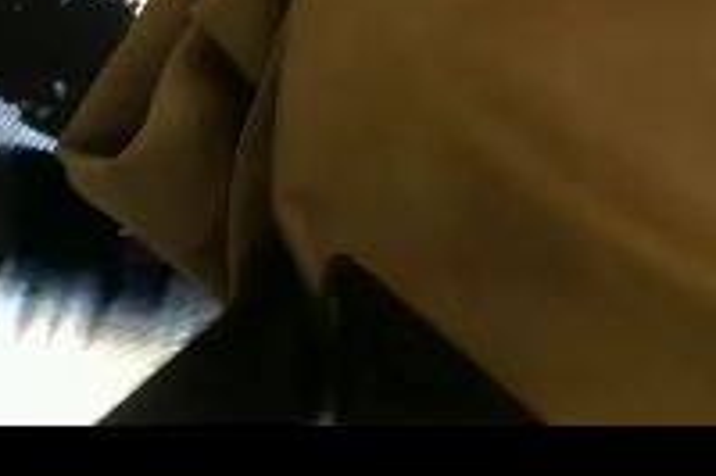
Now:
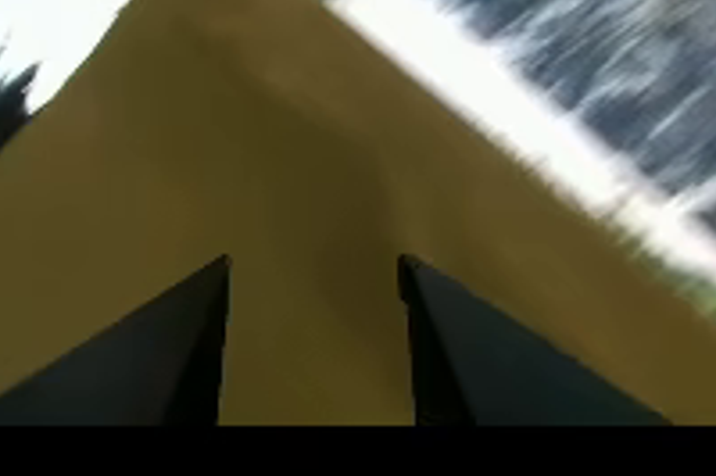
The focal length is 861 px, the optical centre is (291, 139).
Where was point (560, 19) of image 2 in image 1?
out of view
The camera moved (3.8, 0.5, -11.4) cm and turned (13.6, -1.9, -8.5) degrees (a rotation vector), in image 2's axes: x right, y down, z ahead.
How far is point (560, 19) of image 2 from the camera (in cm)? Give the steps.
Same point in image 1: out of view, so can't triangulate
Depth ≈ 40.5 cm
